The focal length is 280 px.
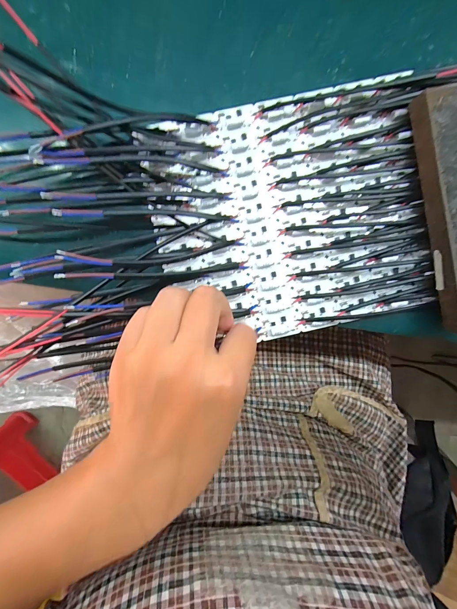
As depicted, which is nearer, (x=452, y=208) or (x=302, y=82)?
(x=452, y=208)

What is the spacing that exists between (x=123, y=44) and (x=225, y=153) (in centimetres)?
12.2

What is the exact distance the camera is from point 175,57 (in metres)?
0.236

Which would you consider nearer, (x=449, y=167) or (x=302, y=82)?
(x=449, y=167)

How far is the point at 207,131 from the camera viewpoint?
0.238 meters

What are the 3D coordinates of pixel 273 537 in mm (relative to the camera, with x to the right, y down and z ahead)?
(32, 164, 199)

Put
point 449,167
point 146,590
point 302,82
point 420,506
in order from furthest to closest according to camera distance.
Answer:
point 420,506 > point 302,82 > point 449,167 > point 146,590

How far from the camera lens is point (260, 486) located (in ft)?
0.780

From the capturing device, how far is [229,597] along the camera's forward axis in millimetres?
153

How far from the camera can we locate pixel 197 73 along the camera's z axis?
0.238 meters

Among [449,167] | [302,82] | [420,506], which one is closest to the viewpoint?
[449,167]

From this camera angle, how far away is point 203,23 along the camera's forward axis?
0.765 feet

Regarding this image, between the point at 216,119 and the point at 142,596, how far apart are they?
1.089 ft

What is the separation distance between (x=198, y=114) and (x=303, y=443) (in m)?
0.317

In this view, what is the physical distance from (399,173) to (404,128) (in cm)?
3.5

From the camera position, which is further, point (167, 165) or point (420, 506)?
point (420, 506)

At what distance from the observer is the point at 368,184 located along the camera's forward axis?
0.244m

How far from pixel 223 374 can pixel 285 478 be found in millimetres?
156

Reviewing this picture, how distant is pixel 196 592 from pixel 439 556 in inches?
18.92

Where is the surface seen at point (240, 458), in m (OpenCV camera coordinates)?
(0.011, 0.140, 0.256)

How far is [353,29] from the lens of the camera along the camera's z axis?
9.38 inches

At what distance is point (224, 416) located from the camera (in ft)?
0.500

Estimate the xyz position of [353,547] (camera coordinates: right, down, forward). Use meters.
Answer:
(0.090, 0.174, 0.202)
